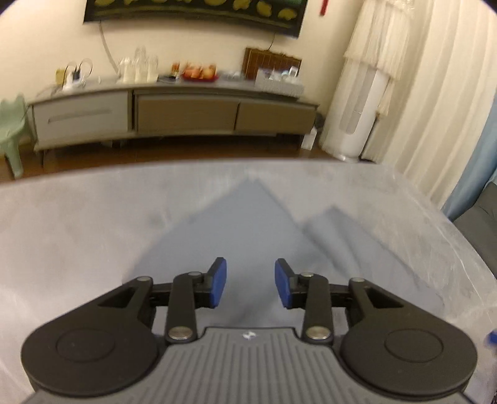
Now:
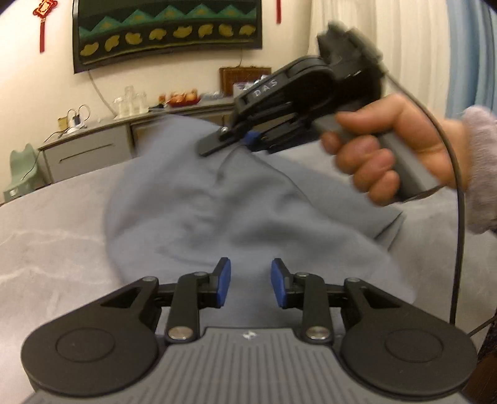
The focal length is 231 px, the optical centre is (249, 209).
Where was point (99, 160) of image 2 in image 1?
[92, 127]
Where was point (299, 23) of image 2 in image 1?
[342, 21]
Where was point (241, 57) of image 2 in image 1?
[272, 41]
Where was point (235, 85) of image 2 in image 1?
[260, 71]
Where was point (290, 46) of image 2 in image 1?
[327, 42]
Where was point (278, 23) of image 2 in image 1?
[321, 15]
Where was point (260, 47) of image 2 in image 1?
[296, 36]
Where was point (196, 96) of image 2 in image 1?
[213, 74]
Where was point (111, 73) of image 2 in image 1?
[125, 30]
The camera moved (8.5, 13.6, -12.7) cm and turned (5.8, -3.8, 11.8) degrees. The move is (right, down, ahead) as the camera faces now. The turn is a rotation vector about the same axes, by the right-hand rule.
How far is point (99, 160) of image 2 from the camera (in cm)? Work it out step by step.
Same point in image 1: (92, 127)
Lens distortion: too large to triangulate
Depth by eye ≈ 120.5 cm
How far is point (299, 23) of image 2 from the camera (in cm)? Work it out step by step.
Same point in image 1: (342, 21)
Lens distortion: too large to triangulate
Depth by eye ≈ 155.2 cm
